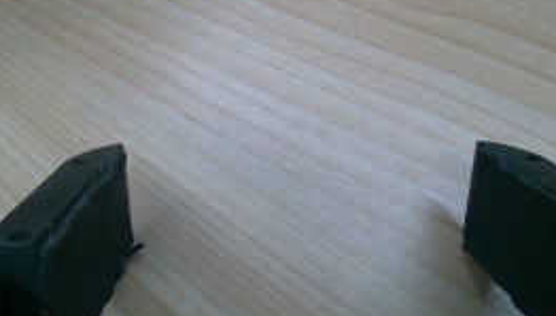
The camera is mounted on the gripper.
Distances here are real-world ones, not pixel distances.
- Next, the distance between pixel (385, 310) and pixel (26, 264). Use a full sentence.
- Measured point to point, pixel (385, 310) and pixel (26, 264) are 6.9 cm apart.
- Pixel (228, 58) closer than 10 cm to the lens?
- No.
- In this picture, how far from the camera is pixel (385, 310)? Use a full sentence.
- Looking through the camera, pixel (385, 310) is about 9.7 cm away.
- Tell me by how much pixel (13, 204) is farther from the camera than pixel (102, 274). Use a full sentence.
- Pixel (13, 204) is more remote from the camera than pixel (102, 274) by 3.0 cm.
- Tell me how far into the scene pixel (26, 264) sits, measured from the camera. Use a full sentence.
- The depth at pixel (26, 264) is 5.6 cm.
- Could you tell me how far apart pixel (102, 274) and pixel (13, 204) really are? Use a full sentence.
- The estimated distance from pixel (13, 204) to pixel (102, 274) is 4.5 cm.
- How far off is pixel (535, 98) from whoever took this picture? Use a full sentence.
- The distance between the lens and pixel (535, 98) is 12.2 cm.
